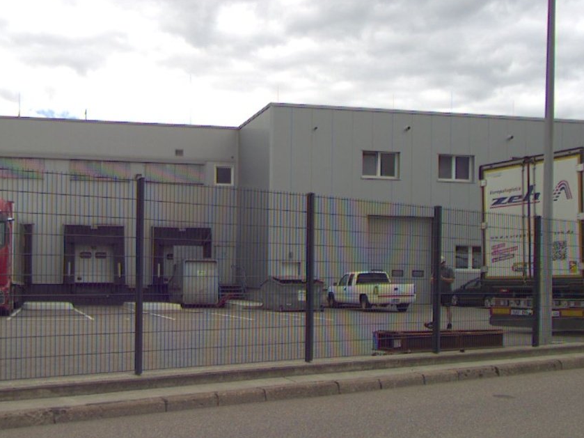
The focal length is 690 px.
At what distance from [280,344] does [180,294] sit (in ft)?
79.9

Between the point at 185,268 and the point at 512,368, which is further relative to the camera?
the point at 185,268

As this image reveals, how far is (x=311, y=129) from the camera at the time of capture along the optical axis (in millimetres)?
36346

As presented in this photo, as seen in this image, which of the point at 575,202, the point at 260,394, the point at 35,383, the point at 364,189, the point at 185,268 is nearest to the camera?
the point at 35,383

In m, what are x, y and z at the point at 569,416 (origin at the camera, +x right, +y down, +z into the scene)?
(2.74, 1.93, 7.48)

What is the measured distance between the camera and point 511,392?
883cm

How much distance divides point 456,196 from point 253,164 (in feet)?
35.8

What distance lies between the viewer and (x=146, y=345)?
10.7m

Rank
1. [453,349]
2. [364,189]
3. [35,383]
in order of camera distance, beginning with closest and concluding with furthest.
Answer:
[35,383], [453,349], [364,189]

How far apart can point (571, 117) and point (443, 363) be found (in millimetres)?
35190

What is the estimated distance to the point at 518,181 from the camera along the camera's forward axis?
693 inches

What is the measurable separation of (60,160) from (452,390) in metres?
32.8

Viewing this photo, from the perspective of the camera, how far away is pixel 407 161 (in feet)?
125

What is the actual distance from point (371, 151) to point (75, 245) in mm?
16926

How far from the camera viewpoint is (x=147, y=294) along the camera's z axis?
3852 centimetres

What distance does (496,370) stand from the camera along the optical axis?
10.3 metres

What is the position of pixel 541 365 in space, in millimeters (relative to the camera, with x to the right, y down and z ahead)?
(3677, 2153, 11139)

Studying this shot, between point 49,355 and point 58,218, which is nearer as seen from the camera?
point 49,355

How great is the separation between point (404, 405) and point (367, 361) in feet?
6.50

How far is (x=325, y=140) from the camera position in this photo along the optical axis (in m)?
36.6

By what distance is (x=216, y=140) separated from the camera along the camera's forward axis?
40776mm

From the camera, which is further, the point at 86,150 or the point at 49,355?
the point at 86,150

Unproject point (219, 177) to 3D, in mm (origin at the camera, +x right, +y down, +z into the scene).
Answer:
(-4359, -2339, 40796)
